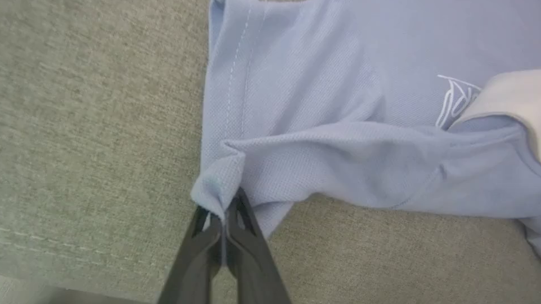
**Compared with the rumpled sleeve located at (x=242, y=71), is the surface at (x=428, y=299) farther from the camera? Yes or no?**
Yes

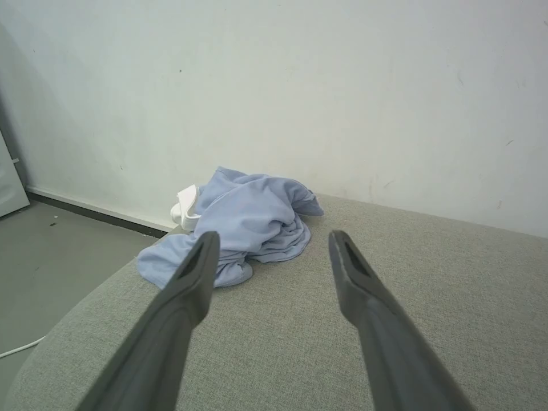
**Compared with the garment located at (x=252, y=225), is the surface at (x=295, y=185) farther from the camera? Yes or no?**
Yes

